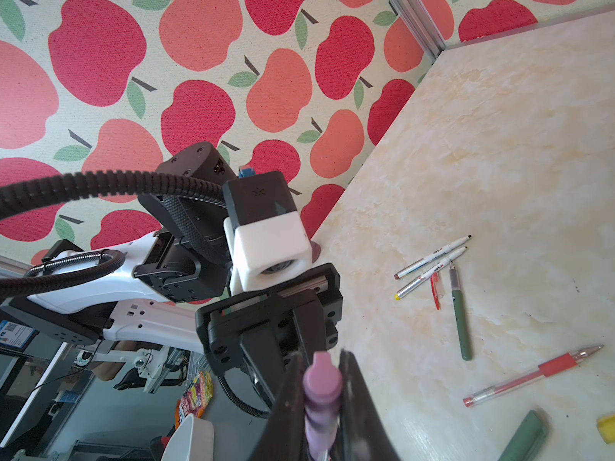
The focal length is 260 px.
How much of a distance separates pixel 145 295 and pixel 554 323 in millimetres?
423

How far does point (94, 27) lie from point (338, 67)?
50.8 cm

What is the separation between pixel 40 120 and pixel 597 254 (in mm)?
903

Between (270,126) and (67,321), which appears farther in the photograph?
(270,126)

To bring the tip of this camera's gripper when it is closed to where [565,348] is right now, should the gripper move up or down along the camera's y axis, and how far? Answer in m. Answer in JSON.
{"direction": "down", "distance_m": 0.061}

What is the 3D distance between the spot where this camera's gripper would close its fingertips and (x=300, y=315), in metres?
0.070

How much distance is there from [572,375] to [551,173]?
22.3 centimetres

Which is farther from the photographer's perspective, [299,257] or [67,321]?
[67,321]

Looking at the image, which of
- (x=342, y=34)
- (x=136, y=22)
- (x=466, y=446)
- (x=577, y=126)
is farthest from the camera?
(x=342, y=34)

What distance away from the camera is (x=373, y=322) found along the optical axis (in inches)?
17.32

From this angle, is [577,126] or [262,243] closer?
[262,243]

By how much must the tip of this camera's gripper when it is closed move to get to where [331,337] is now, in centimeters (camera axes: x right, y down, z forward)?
(1.6, 3.3, 11.1)

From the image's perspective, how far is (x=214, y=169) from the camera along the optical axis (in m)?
0.197

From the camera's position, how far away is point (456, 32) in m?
0.602

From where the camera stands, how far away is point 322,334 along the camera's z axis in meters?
0.162

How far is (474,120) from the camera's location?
1.484 feet

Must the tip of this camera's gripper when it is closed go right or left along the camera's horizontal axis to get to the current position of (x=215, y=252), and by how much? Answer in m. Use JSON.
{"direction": "left", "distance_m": 0.082}

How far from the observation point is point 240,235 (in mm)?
112

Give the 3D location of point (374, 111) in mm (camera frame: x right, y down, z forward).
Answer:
(192, -319, 711)

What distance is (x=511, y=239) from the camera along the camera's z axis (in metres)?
0.319

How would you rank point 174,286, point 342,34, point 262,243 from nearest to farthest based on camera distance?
point 262,243 < point 174,286 < point 342,34

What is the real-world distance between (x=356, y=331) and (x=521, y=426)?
0.812 feet

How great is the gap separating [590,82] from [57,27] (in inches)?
34.38

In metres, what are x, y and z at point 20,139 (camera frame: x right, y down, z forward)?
(-0.570, -0.171, 0.539)

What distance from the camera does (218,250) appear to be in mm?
223

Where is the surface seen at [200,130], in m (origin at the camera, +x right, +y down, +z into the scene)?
(-0.249, -0.223, 0.611)

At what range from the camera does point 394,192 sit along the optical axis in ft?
1.766
